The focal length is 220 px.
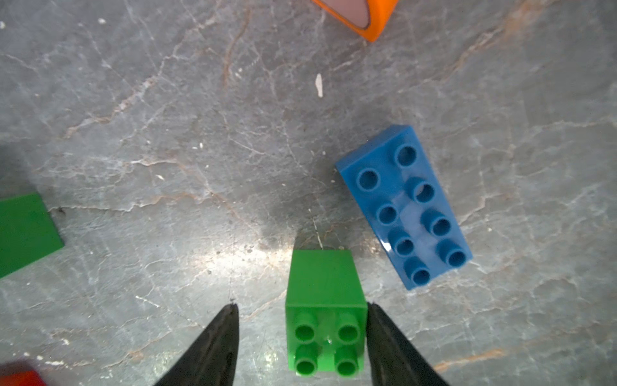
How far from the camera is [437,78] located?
0.095 meters

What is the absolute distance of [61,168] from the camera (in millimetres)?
112

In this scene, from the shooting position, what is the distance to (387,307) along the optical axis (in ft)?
0.419

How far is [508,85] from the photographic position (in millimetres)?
94

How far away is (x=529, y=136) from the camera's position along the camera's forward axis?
9.9 cm

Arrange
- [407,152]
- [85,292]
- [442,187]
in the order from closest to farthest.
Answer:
[407,152], [442,187], [85,292]

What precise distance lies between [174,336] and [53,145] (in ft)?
0.399

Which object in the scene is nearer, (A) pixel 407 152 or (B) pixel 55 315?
(A) pixel 407 152

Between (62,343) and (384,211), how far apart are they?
22.2 cm

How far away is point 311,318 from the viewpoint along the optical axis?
0.276 ft

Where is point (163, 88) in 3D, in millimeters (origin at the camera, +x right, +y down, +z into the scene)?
(-65, -45, 100)

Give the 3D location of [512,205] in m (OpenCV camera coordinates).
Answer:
(0.106, 0.006, 0.108)

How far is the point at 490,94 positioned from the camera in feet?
0.313

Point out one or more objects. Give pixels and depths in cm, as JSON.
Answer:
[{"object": "green four-stud brick", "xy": [326, 300], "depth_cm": 8.7}]

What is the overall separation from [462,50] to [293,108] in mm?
75

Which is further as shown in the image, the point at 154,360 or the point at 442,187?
the point at 154,360

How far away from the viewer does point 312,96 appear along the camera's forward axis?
0.099 m

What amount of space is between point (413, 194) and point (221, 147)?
0.293 ft
